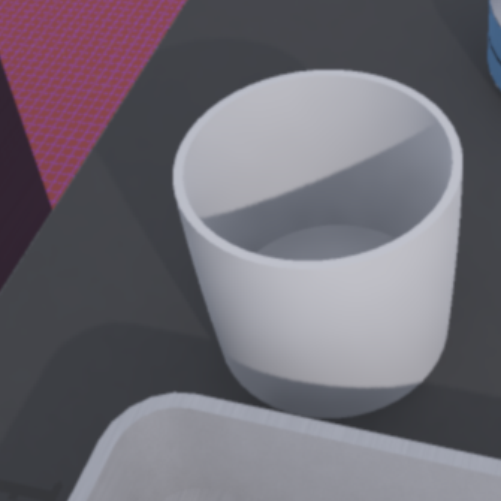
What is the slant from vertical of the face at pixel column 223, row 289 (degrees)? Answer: 2°
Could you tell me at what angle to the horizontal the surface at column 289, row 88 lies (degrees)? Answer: 89°
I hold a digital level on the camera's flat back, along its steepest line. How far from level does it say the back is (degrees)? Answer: 43°
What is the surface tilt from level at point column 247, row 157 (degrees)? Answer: 88°
